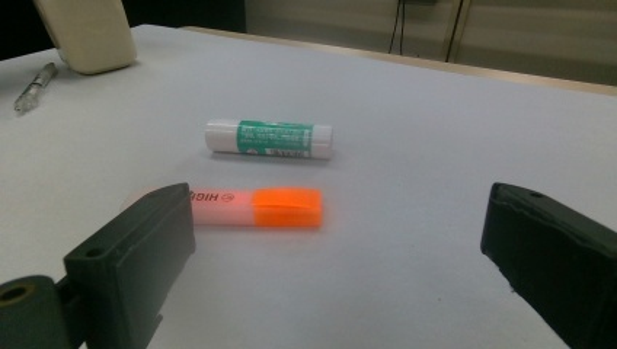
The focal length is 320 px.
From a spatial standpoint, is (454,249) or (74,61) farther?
(74,61)

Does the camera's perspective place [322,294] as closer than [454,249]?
Yes

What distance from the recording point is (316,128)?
0.763ft

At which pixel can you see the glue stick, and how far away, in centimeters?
(268, 138), 23.4 centimeters

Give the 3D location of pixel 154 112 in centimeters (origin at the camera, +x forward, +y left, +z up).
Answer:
(31.1, 15.1, 6.1)

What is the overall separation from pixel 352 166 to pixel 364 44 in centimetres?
139.7

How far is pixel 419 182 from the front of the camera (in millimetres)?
220

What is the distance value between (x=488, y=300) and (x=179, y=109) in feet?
0.98

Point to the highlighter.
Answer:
(255,208)

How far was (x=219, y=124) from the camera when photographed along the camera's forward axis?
0.24 metres

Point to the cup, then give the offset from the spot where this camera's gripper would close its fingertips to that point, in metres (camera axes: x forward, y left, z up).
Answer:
[89, 32], offset (0.258, 0.267, 0.174)

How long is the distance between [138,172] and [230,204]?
3.78 inches

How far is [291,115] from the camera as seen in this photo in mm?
302

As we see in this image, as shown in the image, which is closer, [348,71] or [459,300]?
[459,300]

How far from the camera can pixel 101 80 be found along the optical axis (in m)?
0.38

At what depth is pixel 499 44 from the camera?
1285 millimetres

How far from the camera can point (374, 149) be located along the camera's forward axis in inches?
10.00

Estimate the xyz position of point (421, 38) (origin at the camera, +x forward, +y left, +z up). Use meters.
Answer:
(1.392, -0.501, 0.600)

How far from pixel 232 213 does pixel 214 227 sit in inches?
0.63

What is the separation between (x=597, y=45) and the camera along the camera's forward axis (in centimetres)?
115.9
